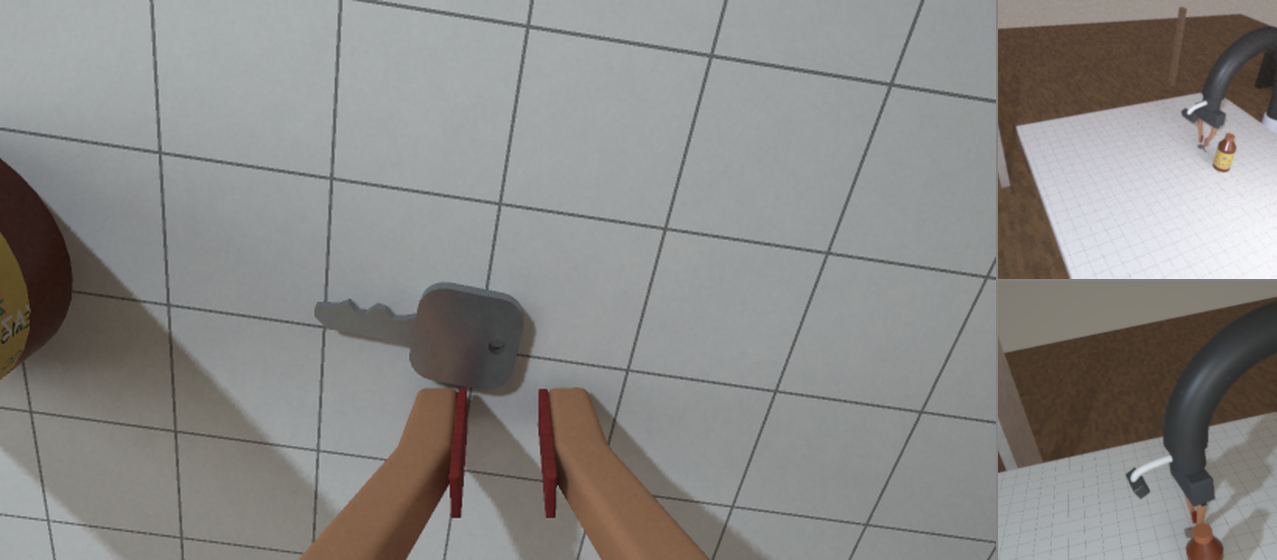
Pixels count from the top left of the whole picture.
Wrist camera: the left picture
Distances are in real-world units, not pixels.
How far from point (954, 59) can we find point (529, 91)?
0.081m

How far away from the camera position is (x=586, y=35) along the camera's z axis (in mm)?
130

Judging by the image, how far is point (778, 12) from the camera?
0.419 ft

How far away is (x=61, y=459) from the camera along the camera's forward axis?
0.576 feet

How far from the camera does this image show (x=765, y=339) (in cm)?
15.6

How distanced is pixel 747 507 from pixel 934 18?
0.119 metres

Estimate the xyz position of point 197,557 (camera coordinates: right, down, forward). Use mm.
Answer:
(-82, 76, 188)

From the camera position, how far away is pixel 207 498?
18.0 centimetres

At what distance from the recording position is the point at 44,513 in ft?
0.601

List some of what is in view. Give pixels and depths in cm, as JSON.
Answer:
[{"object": "key", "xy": [445, 332], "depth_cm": 15.3}]

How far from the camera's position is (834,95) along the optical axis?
0.134 m

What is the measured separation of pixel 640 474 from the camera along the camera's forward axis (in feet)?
0.567

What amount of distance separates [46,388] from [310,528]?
2.91 inches

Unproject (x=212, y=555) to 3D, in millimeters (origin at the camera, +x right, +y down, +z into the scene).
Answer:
(-78, 76, 188)

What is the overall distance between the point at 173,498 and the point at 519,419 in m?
0.095
